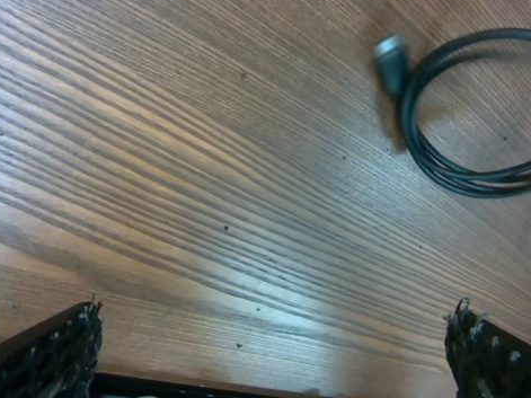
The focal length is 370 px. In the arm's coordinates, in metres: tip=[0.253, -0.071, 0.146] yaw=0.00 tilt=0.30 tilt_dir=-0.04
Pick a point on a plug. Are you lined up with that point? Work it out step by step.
Plug: at (389, 50)
Going straight down, the gripper lands at: (203, 138)
Error right in the picture ≈ 0.126 m
Error up in the picture ≈ 0.052 m
Picture right, in the arm's axes = (cos(yaw), sin(yaw)) = (cos(0.00), sin(0.00)) = (1.000, 0.000)
Picture up, in the arm's axes = (-sin(yaw), cos(yaw)) = (0.000, 1.000)
Move = error right * picture right + error up * picture up = 0.126 * (1.000, 0.000) + 0.052 * (0.000, 1.000) = (0.126, 0.052) m
Target = tip + move = (0.253, -0.071) + (0.126, 0.052) = (0.379, -0.019) m
Length of the move = sqrt(0.126^2 + 0.052^2) = 0.136 m
Lined up (within 0.02 m)? 0.136 >= 0.02, so no
